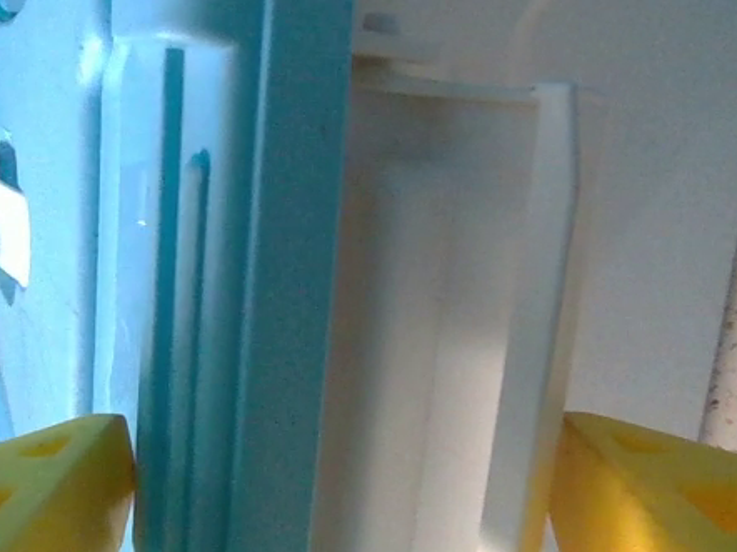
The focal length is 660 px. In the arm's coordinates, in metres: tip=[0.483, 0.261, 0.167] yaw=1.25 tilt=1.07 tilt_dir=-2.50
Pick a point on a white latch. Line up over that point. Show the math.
White latch: at (542, 299)
Going straight down, the gripper lands at: (341, 445)
Error right in the image ~ 0.025 m
Error up in the image ~ 0.021 m
Image right, in the arm's axes = (cos(yaw), sin(yaw)) = (cos(1.25), sin(1.25)) = (0.315, 0.949)
Image up, in the arm's axes = (-sin(yaw), cos(yaw)) = (-0.949, 0.315)
Move = error right * image right + error up * image up = 0.025 * (0.315, 0.949) + 0.021 * (-0.949, 0.315) = (-0.012, 0.030) m
Goal = tip + move = (0.483, 0.261) + (-0.012, 0.030) = (0.471, 0.291) m
Length of the move = sqrt((-0.012)**2 + 0.030**2) = 0.032 m
Lined up before moving (within 0.02 m)? 0.032 >= 0.02, so no
